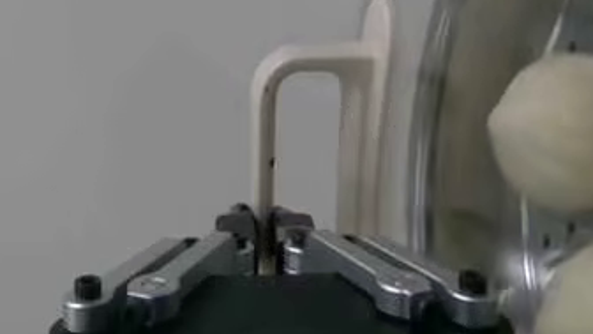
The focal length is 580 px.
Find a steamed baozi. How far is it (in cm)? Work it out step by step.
Location: (562, 129)
Endpoints: (562, 53), (562, 212)
Apparent span = 212 - 53 = 159 px
Real span: about 8.1 cm
Depth = focal length * real span / apparent span = 580 * 8.1 / 159 = 29.5 cm
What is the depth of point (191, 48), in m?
0.568
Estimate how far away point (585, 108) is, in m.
0.278
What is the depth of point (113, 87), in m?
0.576
